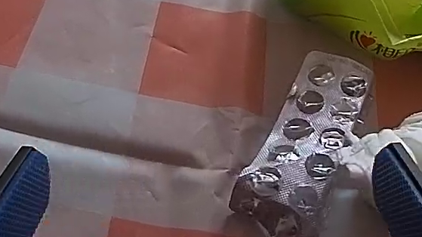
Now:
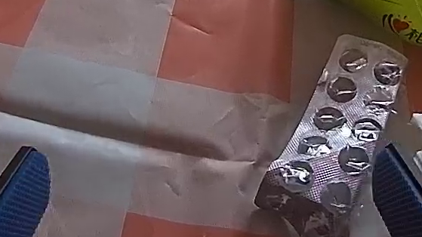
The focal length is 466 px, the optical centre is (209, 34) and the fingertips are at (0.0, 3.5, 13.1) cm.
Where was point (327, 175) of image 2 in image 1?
[294, 180]
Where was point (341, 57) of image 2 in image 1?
[310, 72]
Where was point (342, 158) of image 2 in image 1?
[308, 165]
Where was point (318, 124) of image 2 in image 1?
[287, 133]
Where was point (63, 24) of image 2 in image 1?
[51, 46]
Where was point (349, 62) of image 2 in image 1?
[317, 76]
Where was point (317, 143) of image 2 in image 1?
[285, 151]
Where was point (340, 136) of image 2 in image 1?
[308, 145]
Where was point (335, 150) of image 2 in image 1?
[302, 157]
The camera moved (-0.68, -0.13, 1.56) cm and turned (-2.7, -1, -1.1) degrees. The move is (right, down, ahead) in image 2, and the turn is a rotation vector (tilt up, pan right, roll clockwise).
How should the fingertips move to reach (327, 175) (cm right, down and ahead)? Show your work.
Same point in image 1: (294, 180)
Lens distortion: too large to triangulate
Depth by eye ≈ 14.9 cm
Right of the camera ≈ 4.0 cm
Down from the camera ≈ 4.8 cm
From the fingertips = (right, down, depth) - fingertips = (4.0, 4.8, 14.9) - (0.0, 3.5, 13.1) = (4.0, 1.3, 1.8) cm
Would the fingertips close on that exact spot? maybe
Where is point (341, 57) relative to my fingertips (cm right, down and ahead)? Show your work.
Same point in image 1: (310, 72)
Lens distortion: too large to triangulate
Depth by eye ≈ 18.7 cm
Right of the camera ≈ 5.5 cm
Down from the camera ≈ 1.0 cm
From the fingertips = (right, down, depth) - fingertips = (5.5, 1.0, 18.7) - (0.0, 3.5, 13.1) = (5.5, -2.5, 5.6) cm
Would the fingertips close on that exact spot? no
